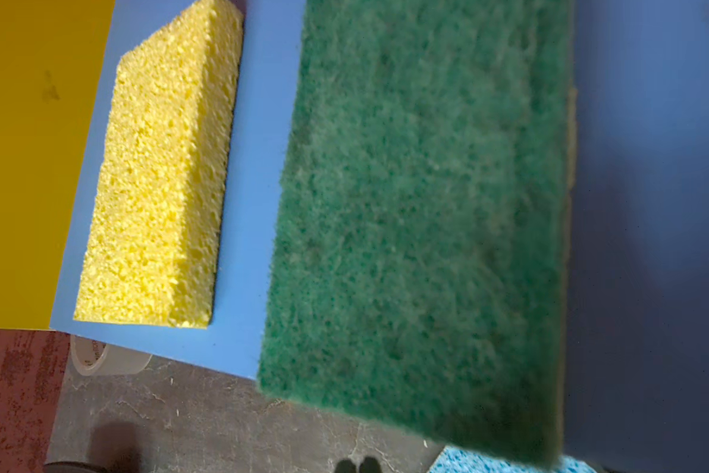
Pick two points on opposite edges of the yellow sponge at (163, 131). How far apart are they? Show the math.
Physical size: about 11.8 cm
Endpoints: (141, 323), (176, 18)
Apparent size = sqrt((176 - 141)^2 + (323 - 18)^2) = 307 px
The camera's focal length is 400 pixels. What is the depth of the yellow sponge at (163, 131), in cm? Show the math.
Distance = focal length * physical size / apparent size = 400 * 11.8 / 307 = 15.4 cm
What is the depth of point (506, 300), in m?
0.072
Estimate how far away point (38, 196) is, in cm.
22.4
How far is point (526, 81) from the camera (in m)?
0.076
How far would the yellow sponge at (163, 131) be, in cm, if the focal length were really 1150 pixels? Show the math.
Distance = focal length * physical size / apparent size = 1150 * 11.8 / 307 = 44.2 cm
